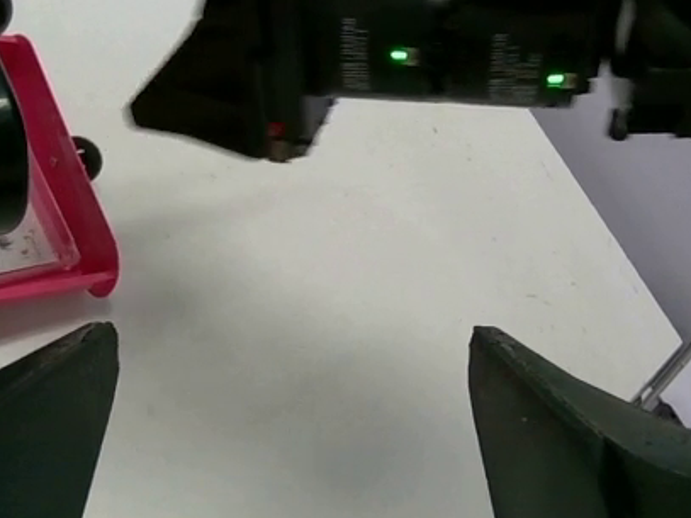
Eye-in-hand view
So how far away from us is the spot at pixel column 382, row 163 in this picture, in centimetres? ~62.7 centimetres
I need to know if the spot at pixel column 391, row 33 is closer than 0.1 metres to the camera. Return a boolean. false
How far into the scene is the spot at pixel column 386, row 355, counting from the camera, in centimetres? ~51.5 centimetres
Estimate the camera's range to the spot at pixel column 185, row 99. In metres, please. ~0.309 metres
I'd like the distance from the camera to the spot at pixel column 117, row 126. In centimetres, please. ~46.6 centimetres
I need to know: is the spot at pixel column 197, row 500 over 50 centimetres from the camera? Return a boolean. false
